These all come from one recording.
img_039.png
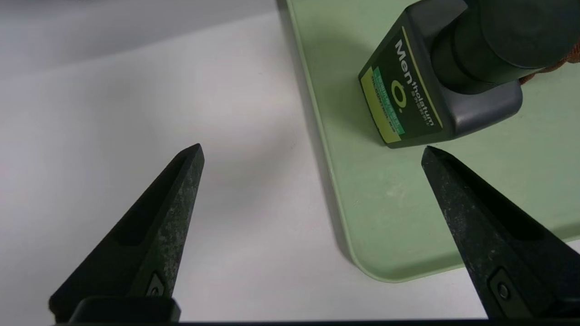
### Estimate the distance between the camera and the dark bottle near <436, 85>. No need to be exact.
~13 centimetres

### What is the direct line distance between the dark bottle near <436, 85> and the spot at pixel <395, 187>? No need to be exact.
~11 centimetres

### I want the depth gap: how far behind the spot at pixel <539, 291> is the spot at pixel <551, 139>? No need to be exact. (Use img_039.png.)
~16 centimetres

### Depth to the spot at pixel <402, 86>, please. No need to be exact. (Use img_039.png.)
~15 centimetres

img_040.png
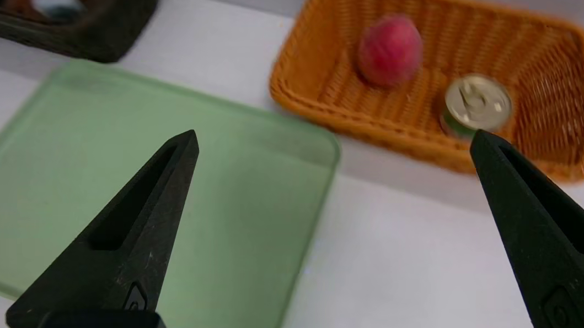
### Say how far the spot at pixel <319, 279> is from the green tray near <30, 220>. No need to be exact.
~30 centimetres

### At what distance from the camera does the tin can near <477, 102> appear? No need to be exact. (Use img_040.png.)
~36 centimetres

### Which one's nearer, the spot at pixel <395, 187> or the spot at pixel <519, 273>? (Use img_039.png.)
the spot at pixel <519, 273>

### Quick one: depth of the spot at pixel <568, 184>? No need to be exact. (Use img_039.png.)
~22 centimetres

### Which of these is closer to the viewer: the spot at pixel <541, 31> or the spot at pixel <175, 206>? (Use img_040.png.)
the spot at pixel <175, 206>

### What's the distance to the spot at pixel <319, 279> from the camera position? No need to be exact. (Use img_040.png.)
~34 centimetres

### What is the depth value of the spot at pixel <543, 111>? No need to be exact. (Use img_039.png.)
~23 centimetres

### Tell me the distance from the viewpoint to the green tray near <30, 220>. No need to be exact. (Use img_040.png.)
~38 centimetres

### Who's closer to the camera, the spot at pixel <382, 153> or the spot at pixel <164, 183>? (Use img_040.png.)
the spot at pixel <164, 183>

